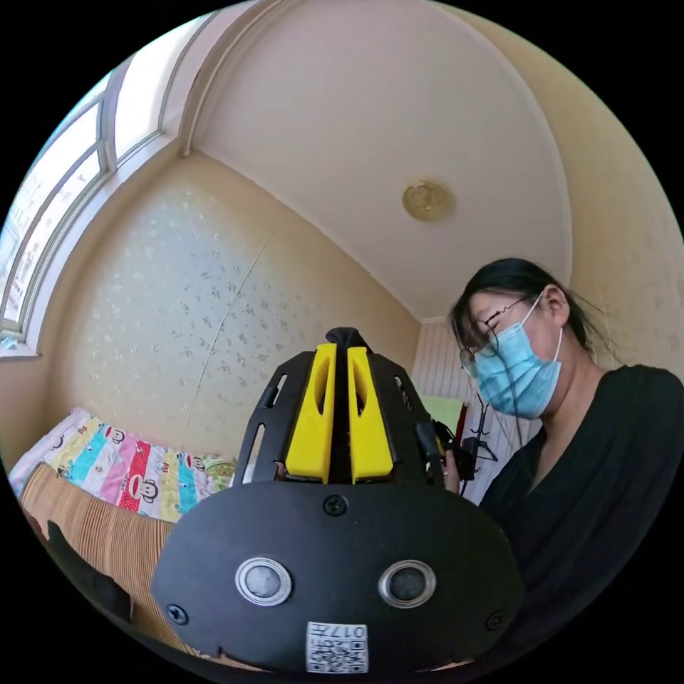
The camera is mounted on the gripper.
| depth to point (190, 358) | 1.3 meters |
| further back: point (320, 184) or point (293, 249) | Point (293, 249) |
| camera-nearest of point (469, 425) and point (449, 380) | Point (469, 425) |
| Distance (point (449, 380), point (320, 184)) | 2.9 meters |
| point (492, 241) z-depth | 1.5 meters |
